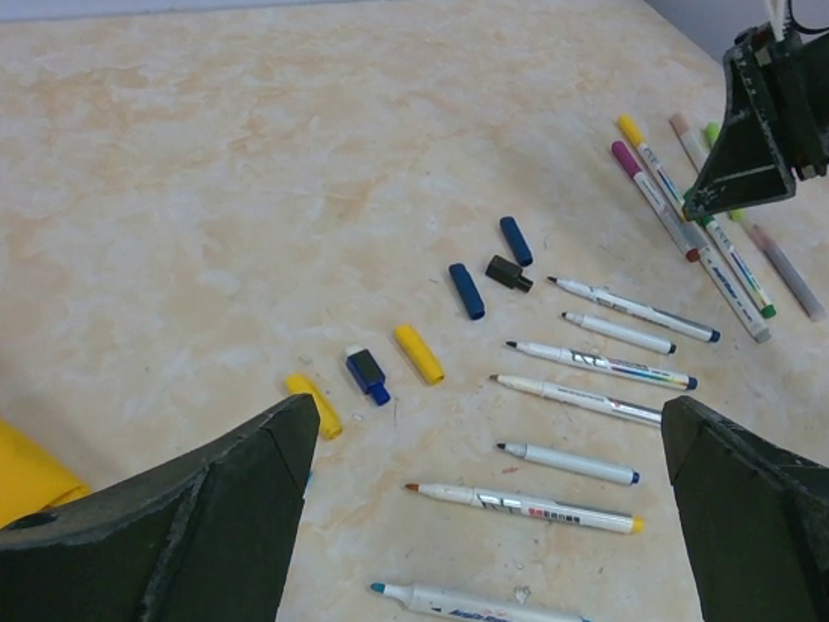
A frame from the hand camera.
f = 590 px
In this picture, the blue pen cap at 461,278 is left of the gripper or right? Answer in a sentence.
With the gripper as reference, the blue pen cap at 461,278 sits to the left.

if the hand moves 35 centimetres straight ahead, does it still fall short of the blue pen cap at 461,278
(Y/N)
N

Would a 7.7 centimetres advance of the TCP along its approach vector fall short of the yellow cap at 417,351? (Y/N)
Y

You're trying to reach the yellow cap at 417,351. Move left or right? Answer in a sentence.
Compared with the jaws, the yellow cap at 417,351 is off to the left.

